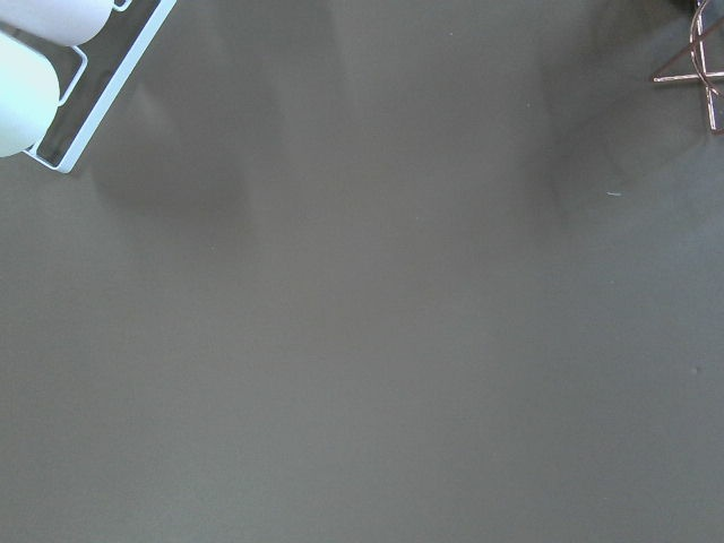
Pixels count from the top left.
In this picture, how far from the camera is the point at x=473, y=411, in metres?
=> 0.383
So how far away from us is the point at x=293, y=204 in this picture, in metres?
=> 0.392
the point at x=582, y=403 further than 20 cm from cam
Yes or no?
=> Yes.
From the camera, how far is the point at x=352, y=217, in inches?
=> 15.4
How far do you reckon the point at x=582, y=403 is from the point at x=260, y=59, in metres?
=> 0.347
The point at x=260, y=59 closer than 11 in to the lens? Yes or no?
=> No.
